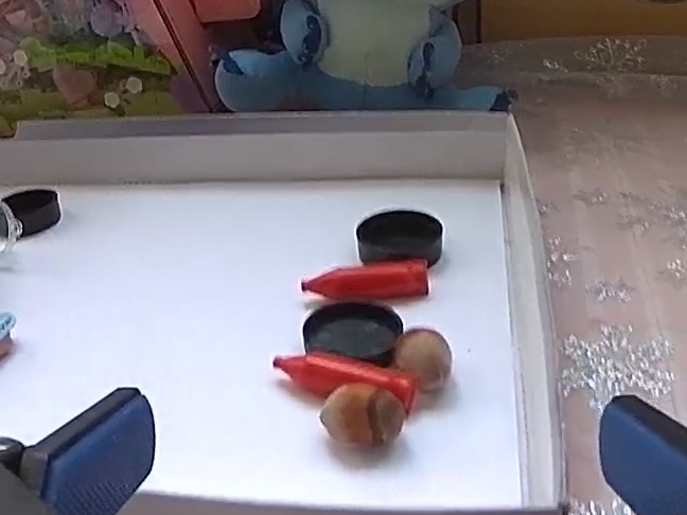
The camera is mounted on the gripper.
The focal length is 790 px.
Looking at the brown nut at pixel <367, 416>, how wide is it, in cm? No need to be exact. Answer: 2
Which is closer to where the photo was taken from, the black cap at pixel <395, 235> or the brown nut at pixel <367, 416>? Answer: brown nut
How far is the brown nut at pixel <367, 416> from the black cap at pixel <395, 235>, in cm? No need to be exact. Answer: 11
